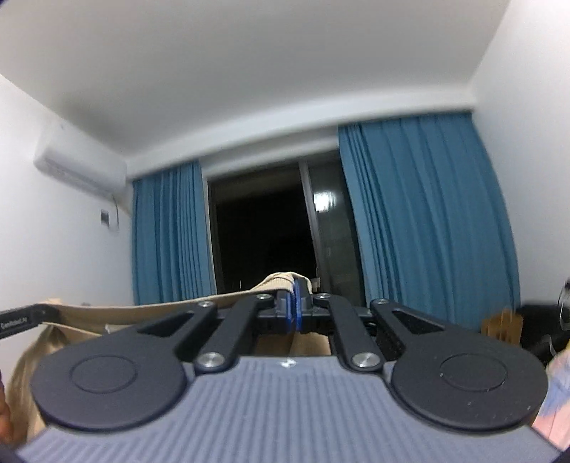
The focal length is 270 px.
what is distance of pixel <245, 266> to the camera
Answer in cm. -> 228.8 cm
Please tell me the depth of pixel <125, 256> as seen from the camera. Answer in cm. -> 208.4 cm
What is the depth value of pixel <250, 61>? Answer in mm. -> 1459 mm
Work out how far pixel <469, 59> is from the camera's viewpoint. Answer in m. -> 1.404 m
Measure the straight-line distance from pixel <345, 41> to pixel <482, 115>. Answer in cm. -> 130.0 cm
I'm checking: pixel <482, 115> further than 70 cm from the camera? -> yes
